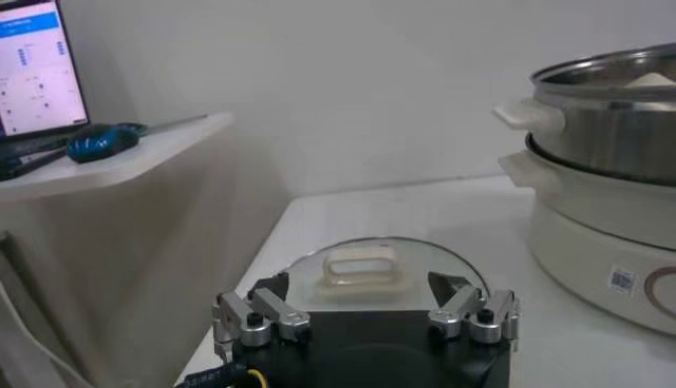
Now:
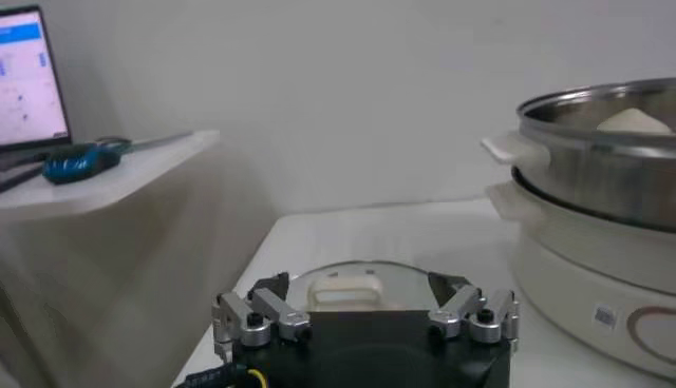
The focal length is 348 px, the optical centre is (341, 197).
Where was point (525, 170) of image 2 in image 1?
[539, 135]
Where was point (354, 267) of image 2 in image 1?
[368, 242]
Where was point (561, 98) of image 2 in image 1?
[577, 66]
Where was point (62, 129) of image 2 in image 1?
[82, 115]
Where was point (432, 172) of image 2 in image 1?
[445, 150]
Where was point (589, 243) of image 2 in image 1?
[606, 205]
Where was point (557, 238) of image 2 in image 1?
[572, 203]
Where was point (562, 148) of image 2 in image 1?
[577, 109]
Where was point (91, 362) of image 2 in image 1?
[116, 343]
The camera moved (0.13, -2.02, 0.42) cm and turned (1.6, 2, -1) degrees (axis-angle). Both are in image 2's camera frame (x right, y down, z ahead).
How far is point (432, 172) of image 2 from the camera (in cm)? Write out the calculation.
Same point in image 1: (445, 150)
Lens distortion: small
Without the rotation = (445, 150) rotated by (-1.6, -2, 1) degrees = (432, 162)
Parallax in y = 162 - 172 = -10 px
Pixels from centre = 162 - 197 = -35 px
Depth = (focal length × move down - pixels from centre × move ahead) / parallax = (348 × (-2.02) - (-35) × 0.42) / (-10) = (-702.96 - (-14.7)) / (-10) = -688.26 / (-10) = 68.8 cm
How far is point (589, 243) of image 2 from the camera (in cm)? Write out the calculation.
Same point in image 1: (606, 205)
Lens distortion: small
Without the rotation = (606, 205) rotated by (-1.6, -2, 1) degrees = (587, 219)
Parallax in y = 219 - 243 = -24 px
Pixels from centre = 219 - 197 = 22 px
Depth = (focal length × move down - pixels from centre × move ahead) / parallax = (348 × (-2.02) - 22 × 0.42) / (-24) = (-702.96 - 9.24) / (-24) = -712.2 / (-24) = 29.7 cm
